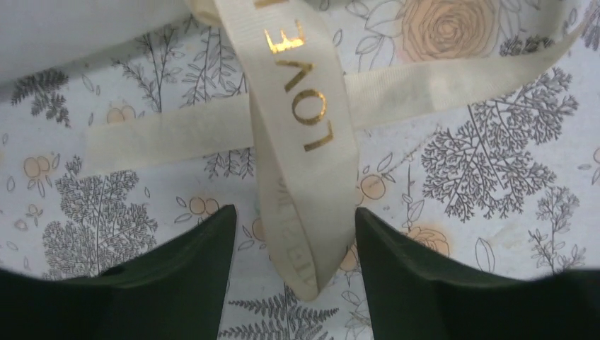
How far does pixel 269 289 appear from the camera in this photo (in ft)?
0.546

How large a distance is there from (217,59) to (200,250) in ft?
0.294

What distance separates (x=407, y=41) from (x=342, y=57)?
29mm

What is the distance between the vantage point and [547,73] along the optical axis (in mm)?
130

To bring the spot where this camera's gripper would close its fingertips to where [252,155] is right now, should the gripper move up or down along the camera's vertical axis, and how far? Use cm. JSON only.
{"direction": "up", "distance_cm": 2.8}

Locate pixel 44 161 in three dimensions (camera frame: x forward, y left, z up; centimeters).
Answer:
(16.4, 14.1, 0.7)

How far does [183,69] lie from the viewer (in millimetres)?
146

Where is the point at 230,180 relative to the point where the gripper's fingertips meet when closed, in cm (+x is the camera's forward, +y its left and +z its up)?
(0.6, 3.4, 1.5)

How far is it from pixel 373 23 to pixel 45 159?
0.601ft

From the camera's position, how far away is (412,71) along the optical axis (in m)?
0.135

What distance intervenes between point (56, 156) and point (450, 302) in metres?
0.195

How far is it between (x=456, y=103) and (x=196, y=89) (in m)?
0.122

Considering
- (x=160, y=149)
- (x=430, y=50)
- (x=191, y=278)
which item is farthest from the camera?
(x=160, y=149)

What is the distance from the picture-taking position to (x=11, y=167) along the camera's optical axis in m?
0.167

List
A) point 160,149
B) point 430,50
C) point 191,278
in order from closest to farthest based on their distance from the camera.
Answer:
point 191,278, point 430,50, point 160,149

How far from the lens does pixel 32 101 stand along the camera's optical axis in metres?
0.158

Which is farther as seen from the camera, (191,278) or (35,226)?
(35,226)

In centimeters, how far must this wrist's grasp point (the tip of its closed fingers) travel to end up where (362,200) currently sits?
3.3

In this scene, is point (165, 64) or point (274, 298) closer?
point (165, 64)

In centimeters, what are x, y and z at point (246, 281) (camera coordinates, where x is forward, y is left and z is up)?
(16.7, 3.0, -6.0)

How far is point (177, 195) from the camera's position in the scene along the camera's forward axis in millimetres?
160

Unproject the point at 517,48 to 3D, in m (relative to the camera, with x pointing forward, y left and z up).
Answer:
(0.129, -0.093, 0.054)

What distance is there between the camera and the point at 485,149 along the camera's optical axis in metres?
0.139

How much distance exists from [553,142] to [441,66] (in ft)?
0.201

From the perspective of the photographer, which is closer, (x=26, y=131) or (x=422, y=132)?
(x=422, y=132)

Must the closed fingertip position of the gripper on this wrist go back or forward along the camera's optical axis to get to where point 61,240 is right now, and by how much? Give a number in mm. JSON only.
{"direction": "forward", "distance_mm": 25}

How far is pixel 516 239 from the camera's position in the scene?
0.147m
